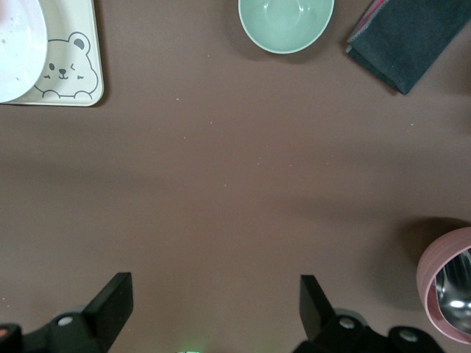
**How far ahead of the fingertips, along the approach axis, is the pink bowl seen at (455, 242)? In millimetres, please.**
252

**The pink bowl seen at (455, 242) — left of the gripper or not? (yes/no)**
No

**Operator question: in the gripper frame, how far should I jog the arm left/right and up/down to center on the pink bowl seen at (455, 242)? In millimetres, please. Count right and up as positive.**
(341, -68)

